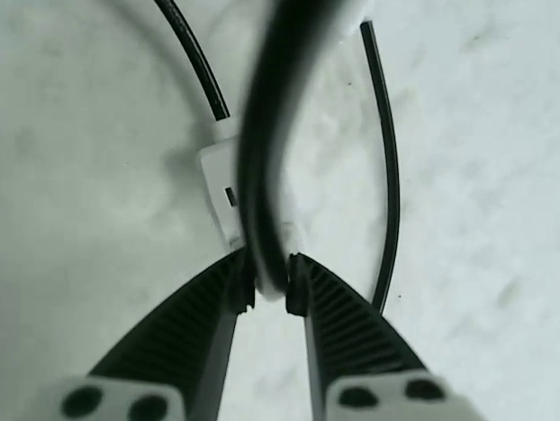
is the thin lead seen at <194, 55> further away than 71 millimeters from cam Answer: yes
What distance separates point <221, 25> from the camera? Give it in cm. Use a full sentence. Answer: Measured from the camera, point <221, 25> is 13.9 centimeters away.
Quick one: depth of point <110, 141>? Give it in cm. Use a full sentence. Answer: Point <110, 141> is at a depth of 14.2 centimeters.
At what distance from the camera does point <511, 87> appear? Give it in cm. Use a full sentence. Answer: The distance between the lens and point <511, 87> is 14.2 centimeters.
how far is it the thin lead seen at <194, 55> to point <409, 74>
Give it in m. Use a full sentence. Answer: The distance of the thin lead seen at <194, 55> from point <409, 74> is about 0.073 meters.
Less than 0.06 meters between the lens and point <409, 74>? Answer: no
